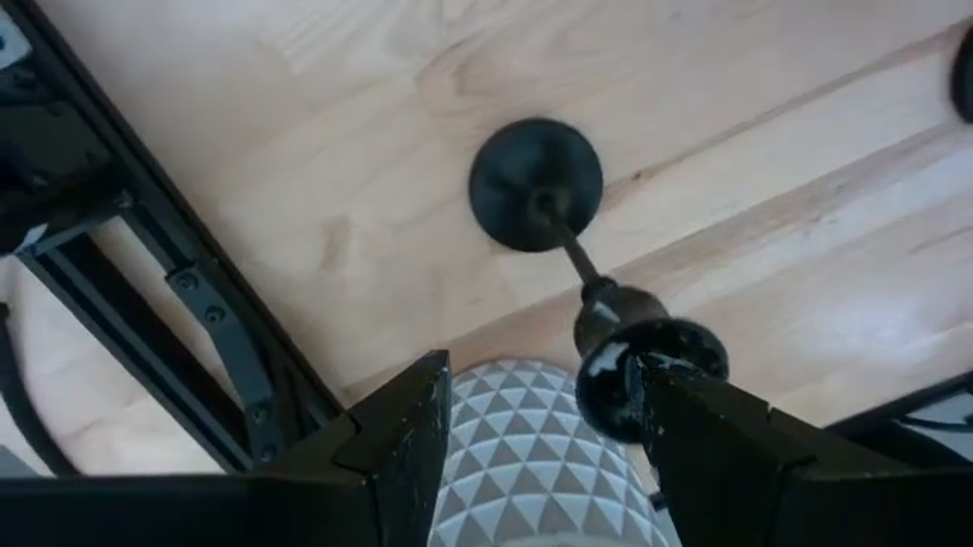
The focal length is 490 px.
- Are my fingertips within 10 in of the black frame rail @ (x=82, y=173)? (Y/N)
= Y
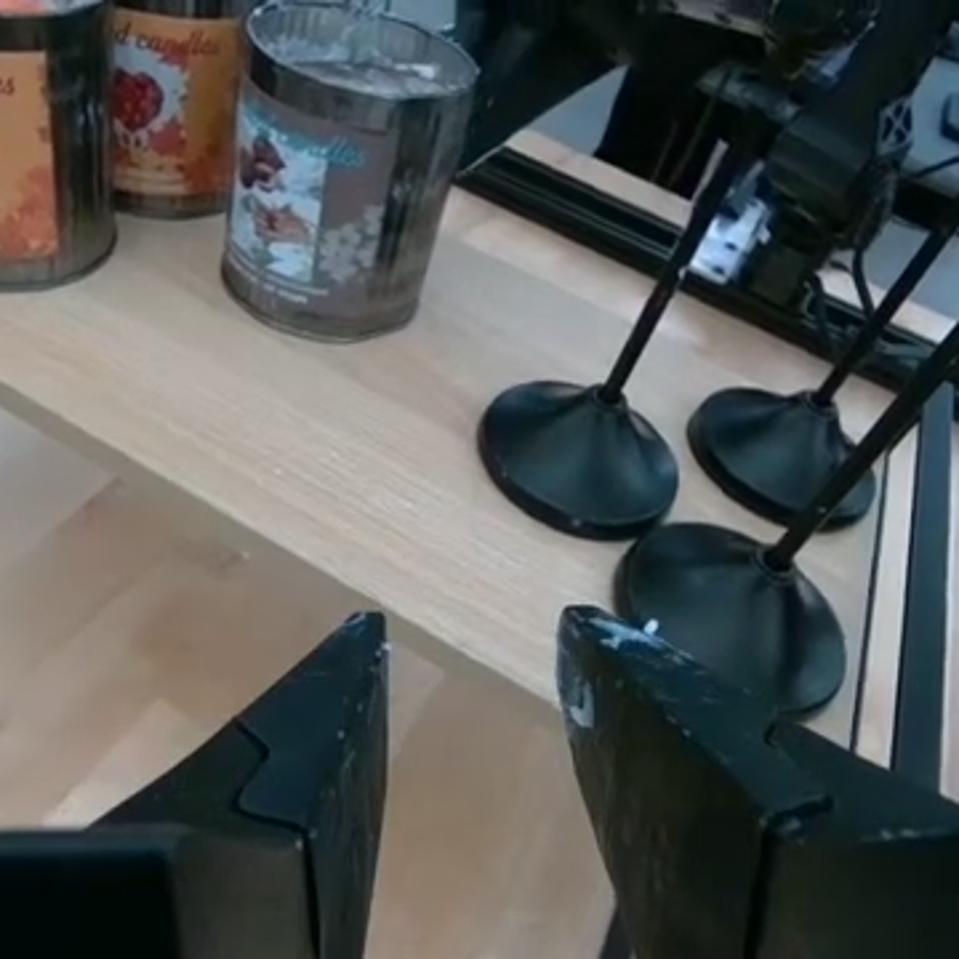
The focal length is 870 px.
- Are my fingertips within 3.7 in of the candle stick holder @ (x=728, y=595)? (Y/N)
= N
